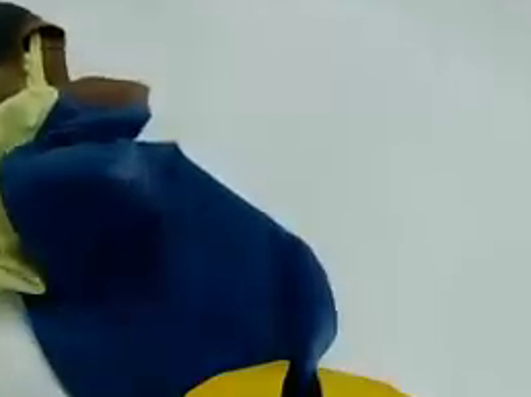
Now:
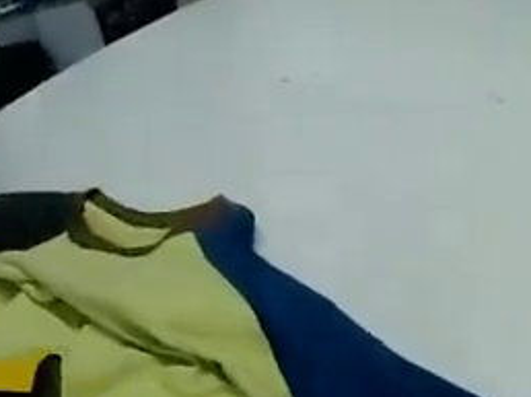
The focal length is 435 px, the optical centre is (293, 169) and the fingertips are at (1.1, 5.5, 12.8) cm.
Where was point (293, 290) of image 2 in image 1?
[195, 177]
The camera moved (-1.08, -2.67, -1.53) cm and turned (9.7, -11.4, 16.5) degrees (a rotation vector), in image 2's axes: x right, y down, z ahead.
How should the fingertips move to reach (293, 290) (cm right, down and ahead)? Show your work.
In image 1: (195, 177)
Lens distortion: too large to triangulate
Estimated depth ≈ 23.6 cm
Right of the camera ≈ 0.0 cm
Down from the camera ≈ 6.8 cm
Offset = (right, down, depth) - fingertips = (0.0, 6.8, 23.6) - (1.1, 5.5, 12.8) = (-1.1, 1.3, 10.8) cm
Would the fingertips close on that exact spot? no
